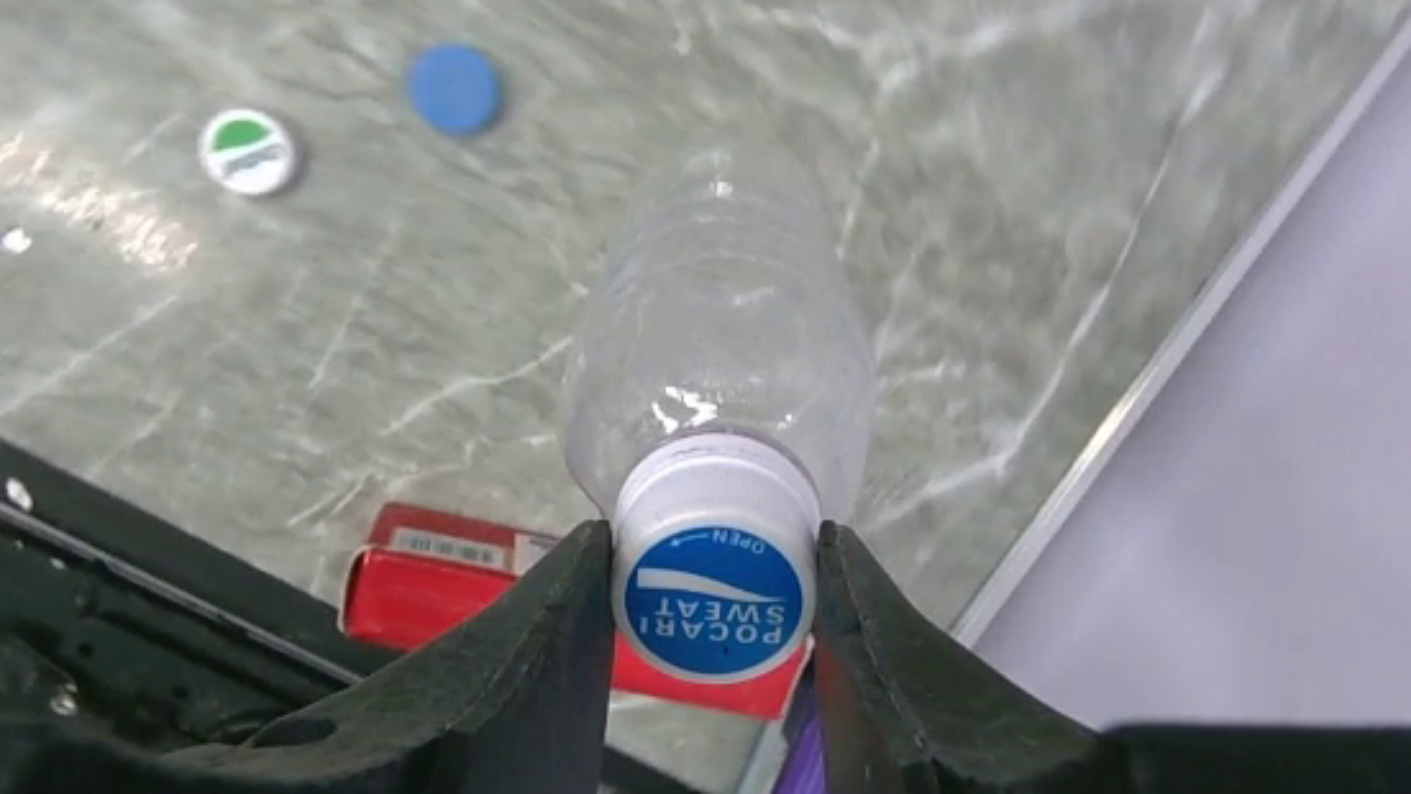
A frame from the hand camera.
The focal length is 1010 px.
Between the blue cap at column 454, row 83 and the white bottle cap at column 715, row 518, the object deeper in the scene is the blue cap.
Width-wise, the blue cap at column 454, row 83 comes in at 3.4 cm.
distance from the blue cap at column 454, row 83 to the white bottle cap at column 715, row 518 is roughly 30.7 cm
